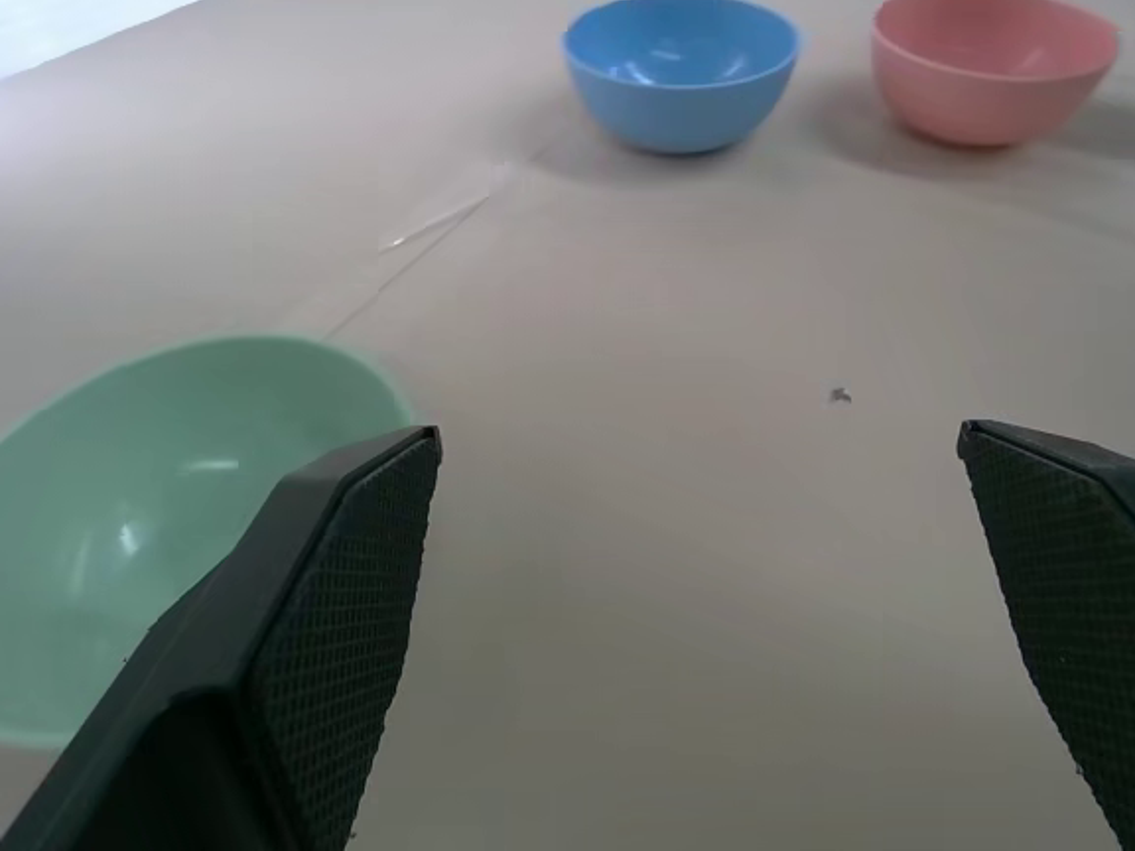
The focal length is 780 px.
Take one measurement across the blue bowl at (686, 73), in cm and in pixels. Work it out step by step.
Real size ≈ 11.1 cm
Edges: (572, 73), (789, 73)
Apparent size = 789 - 572 = 217 px
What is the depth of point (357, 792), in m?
0.072
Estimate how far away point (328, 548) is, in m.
0.068
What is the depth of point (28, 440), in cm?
24.5
